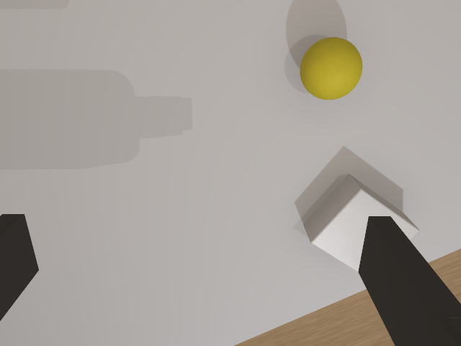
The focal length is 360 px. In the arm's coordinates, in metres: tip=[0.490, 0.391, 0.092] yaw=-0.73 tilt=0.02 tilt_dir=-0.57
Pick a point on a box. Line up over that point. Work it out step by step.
Box: pixel (350, 220)
Where the gripper would land: (212, 107)
Offset right in the picture ≈ 0.113 m
Offset up in the picture ≈ -0.086 m
Picture right, in the arm's axes = (cos(yaw), sin(yaw)) = (cos(-0.73), sin(-0.73)) = (0.745, -0.667)
Picture up, in the arm's axes = (-sin(yaw), cos(yaw)) = (0.667, 0.745)
Move = offset right × picture right + offset up × picture up = 0.113 × (0.745, -0.667) + (-0.086) × (0.667, 0.745) = (0.027, -0.139) m
New position = tip + move = (0.490, 0.391) + (0.027, -0.139) = (0.517, 0.252) m
Length of the move = √(0.027² + (-0.139)²) = 0.142 m
Lined up before the move (within 0.02 m)? 0.142 ≥ 0.02, so no
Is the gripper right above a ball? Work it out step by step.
Ball: pixel (330, 68)
Where the gripper would land: (212, 107)
Offset right in the picture ≈ 0.078 m
Offset up in the picture ≈ 0.035 m
Picture right, in the arm's axes = (cos(yaw), sin(yaw)) = (cos(-0.73), sin(-0.73)) = (0.745, -0.667)
Picture up, in the arm's axes = (-sin(yaw), cos(yaw)) = (0.667, 0.745)
Move = offset right × picture right + offset up × picture up = 0.078 × (0.745, -0.667) + 0.035 × (0.667, 0.745) = (0.081, -0.026) m
New position = tip + move = (0.490, 0.391) + (0.081, -0.026) = (0.571, 0.365) m
Length of the move = √(0.081² + (-0.026)²) = 0.085 m
Lined up (within 0.02 m)? 0.085 ≥ 0.02, so no
